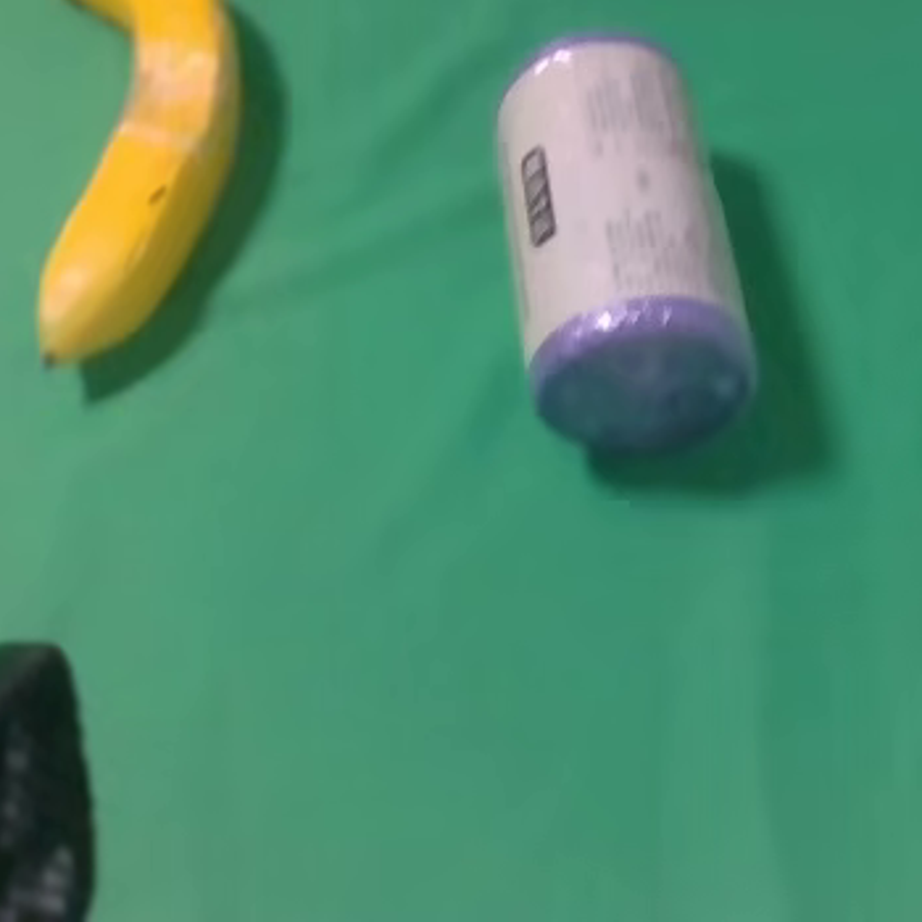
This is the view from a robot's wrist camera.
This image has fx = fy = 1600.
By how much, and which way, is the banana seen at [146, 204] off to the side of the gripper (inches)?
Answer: 5.5 left
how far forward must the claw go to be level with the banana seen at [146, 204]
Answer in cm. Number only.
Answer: 36.6
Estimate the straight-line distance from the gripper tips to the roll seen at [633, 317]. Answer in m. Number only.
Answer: 0.297
